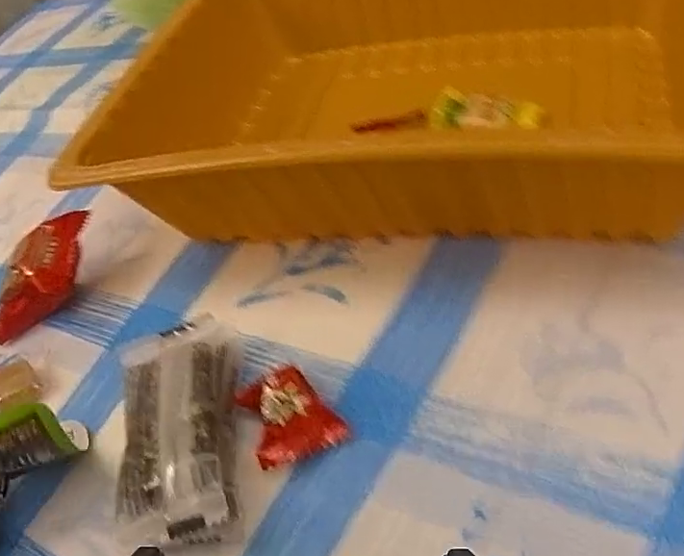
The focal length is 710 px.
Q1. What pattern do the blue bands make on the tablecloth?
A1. A plaid or checked pattern

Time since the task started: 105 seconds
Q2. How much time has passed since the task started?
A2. 105 seconds have passed since the task started.

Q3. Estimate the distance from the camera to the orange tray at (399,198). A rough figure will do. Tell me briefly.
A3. 27 centimeters or so.

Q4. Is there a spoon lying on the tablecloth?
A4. No, there is no spoon in view.

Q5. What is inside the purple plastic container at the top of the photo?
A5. The container is orange-yellow, not purple, and it holds a yellow-green wrapped item and a reddish one.

